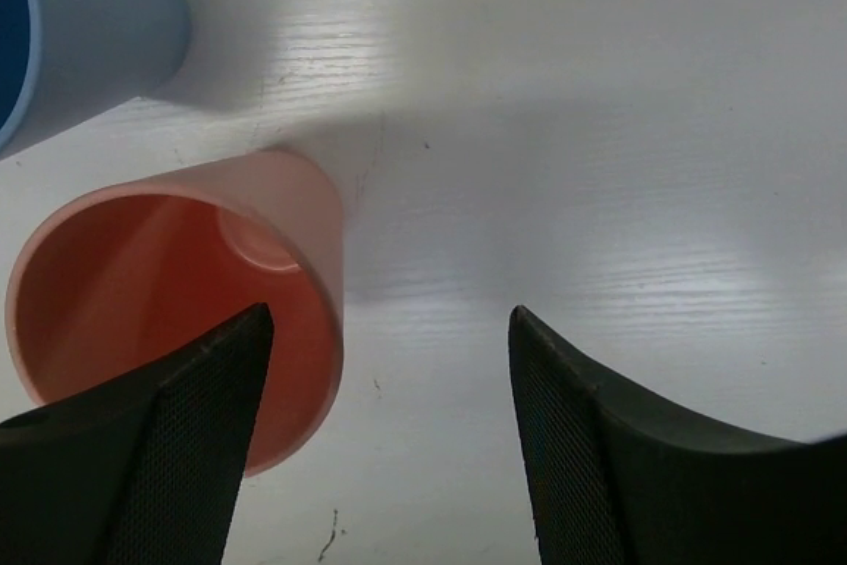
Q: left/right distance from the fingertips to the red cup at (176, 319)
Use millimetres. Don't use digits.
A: eighty-one millimetres left
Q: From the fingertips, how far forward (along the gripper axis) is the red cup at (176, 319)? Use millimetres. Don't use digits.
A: thirty-three millimetres
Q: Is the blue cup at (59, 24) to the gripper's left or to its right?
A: left
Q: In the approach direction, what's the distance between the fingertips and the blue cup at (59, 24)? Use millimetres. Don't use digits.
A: forty-one millimetres
